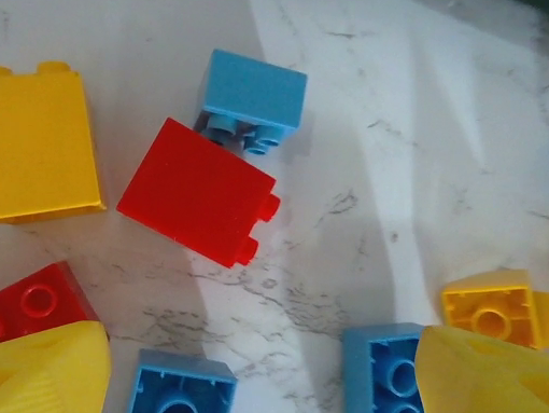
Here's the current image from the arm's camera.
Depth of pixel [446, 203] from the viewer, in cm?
18.8 cm.
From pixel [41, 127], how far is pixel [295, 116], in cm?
7.5 cm.
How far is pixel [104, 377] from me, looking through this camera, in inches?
3.6 in.
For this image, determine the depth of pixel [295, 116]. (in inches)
5.4 in.
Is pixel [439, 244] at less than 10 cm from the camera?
No.
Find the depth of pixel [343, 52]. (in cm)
17.9 cm.
